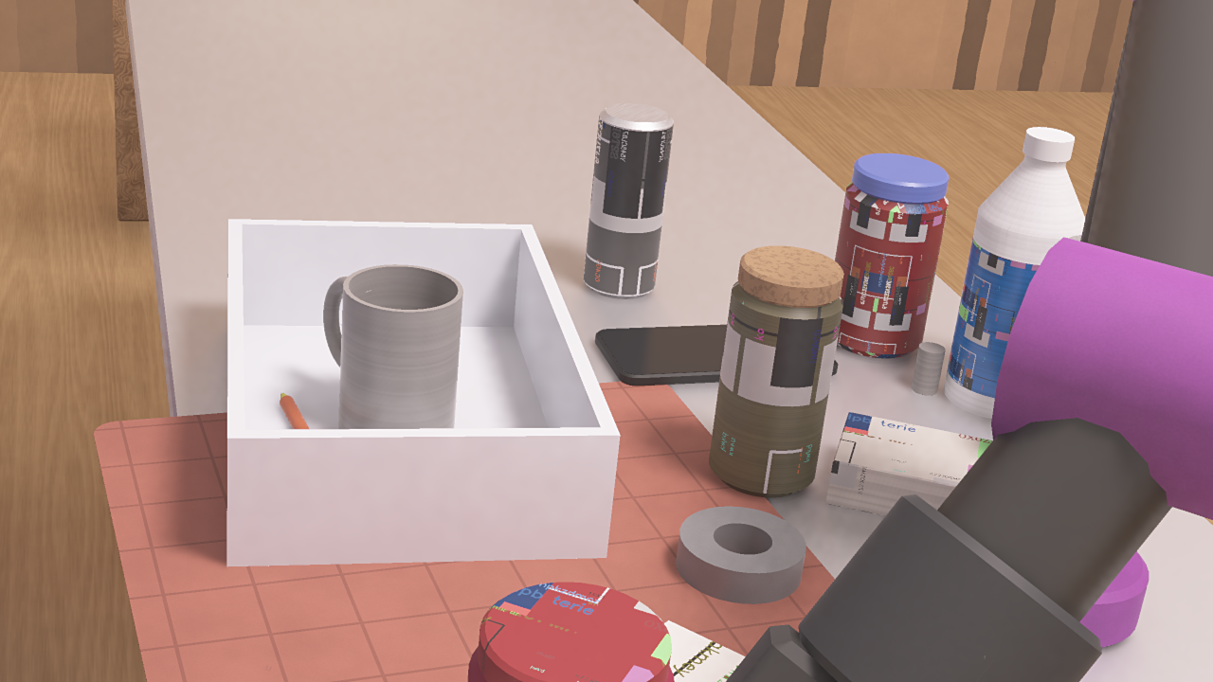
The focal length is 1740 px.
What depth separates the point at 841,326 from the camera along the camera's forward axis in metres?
1.208

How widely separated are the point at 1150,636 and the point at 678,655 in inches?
10.96

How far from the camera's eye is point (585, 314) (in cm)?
123.2

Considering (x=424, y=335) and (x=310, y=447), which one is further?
(x=424, y=335)

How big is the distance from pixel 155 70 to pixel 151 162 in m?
0.262

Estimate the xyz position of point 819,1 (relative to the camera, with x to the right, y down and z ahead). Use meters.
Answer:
(0.500, -0.799, 4.081)

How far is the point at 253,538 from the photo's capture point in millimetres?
890

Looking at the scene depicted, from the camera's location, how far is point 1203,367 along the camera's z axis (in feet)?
1.570

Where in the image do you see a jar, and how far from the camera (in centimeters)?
[889,252], 117.1 centimeters

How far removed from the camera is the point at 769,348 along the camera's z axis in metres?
0.969

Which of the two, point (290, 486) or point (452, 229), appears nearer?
point (290, 486)

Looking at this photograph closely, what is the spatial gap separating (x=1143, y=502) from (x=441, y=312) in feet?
1.812

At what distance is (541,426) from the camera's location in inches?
41.78

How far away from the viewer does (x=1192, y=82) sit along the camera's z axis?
24.16 inches

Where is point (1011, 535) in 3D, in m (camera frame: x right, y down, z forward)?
(0.115, 0.055, 0.494)

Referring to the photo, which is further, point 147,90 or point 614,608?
point 147,90

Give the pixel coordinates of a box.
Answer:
[897,463]

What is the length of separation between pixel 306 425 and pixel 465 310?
194 mm

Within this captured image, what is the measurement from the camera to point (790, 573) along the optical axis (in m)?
0.912
